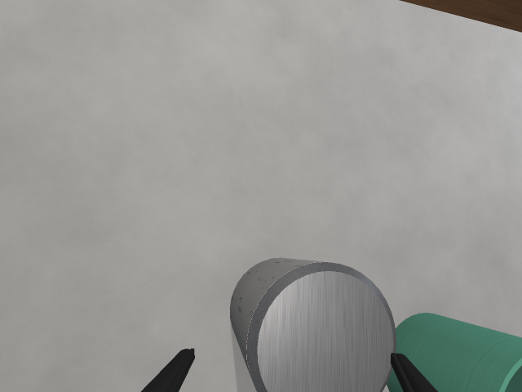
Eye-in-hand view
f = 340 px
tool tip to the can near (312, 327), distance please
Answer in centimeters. 1.5 cm
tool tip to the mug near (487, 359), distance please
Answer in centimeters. 12.3 cm
